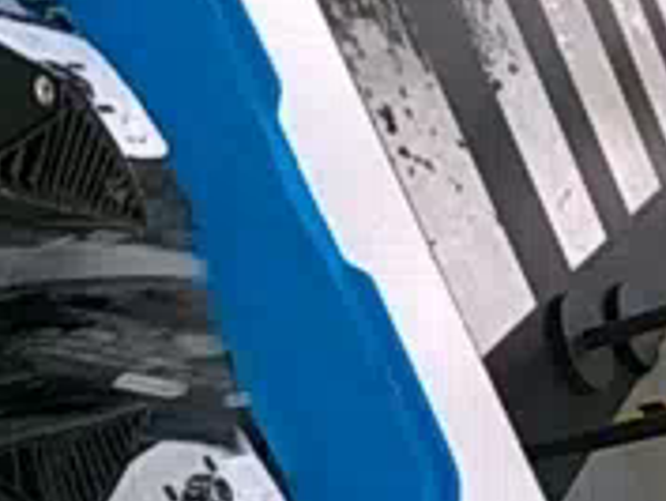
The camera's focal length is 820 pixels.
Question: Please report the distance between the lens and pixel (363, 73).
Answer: Approximately 201.0 cm.

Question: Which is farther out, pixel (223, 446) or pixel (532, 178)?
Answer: Pixel (532, 178).

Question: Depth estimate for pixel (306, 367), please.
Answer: Approximately 37.0 cm.

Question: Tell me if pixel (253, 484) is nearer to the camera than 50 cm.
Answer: Yes.

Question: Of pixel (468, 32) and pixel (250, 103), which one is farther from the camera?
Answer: Pixel (468, 32).

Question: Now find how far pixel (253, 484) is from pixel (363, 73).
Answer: Approximately 176.6 cm.

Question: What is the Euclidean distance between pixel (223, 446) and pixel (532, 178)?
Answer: Approximately 235.3 cm.

